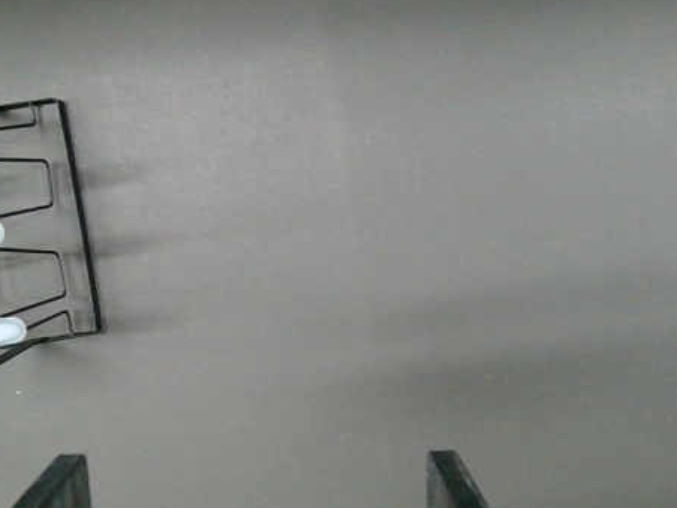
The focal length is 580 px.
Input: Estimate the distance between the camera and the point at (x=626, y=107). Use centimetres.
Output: 55.5 cm.
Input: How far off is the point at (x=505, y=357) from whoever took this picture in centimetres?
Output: 57.6 cm.
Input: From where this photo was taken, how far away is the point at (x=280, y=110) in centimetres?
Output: 54.2 cm.
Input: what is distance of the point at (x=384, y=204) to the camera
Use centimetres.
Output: 55.5 cm.
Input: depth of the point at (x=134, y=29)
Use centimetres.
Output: 52.8 cm.
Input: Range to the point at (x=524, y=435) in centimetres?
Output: 58.6 cm.
